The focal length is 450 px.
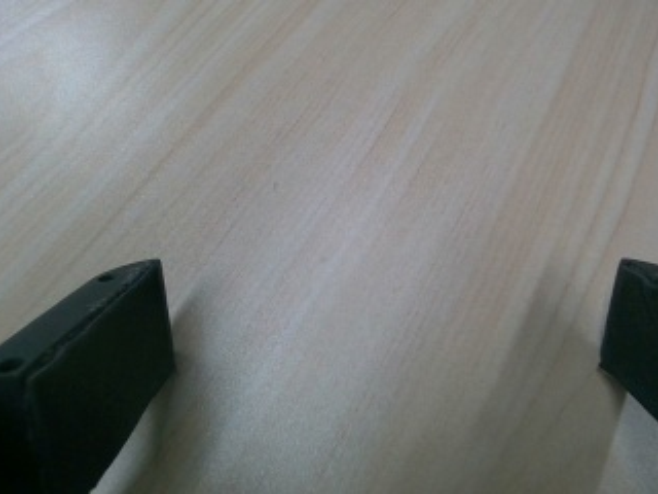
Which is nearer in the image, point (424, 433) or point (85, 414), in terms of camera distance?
point (85, 414)

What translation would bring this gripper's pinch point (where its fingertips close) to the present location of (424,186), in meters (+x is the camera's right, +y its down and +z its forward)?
(0.012, -0.024, 0.005)

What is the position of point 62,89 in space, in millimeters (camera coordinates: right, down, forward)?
(-80, -47, 135)

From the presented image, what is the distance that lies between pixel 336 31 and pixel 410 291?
0.302ft

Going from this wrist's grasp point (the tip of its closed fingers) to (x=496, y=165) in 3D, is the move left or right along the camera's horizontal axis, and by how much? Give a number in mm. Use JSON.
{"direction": "right", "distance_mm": 33}

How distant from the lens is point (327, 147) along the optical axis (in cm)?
12.4

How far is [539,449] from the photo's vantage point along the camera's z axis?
0.09 metres

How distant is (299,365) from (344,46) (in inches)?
3.98

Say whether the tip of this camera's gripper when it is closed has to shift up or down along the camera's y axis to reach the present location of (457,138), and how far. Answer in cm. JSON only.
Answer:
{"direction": "up", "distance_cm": 3.8}

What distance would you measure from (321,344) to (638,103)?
118 mm

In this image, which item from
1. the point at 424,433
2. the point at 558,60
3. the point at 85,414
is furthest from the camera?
the point at 558,60

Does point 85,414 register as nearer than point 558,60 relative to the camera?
Yes

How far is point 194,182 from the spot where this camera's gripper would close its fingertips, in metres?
0.06

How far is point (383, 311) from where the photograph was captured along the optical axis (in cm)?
10.2

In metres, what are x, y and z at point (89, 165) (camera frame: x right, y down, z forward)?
(-0.065, -0.022, 0.123)

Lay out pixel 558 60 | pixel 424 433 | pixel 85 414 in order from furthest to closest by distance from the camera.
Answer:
pixel 558 60 > pixel 424 433 > pixel 85 414

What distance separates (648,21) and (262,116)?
0.13 m

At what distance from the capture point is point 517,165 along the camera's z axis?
0.394 feet

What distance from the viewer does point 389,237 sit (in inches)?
4.37

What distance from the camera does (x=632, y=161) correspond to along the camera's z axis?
0.12 metres

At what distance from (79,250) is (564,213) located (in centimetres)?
12.3

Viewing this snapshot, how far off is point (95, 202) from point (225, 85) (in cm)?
5.1

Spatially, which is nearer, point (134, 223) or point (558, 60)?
point (134, 223)

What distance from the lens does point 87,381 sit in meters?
0.07

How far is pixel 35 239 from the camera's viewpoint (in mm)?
112

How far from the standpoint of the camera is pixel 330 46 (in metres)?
0.14

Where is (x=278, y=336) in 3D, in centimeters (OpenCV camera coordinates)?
(-1.1, 2.0, 10.0)
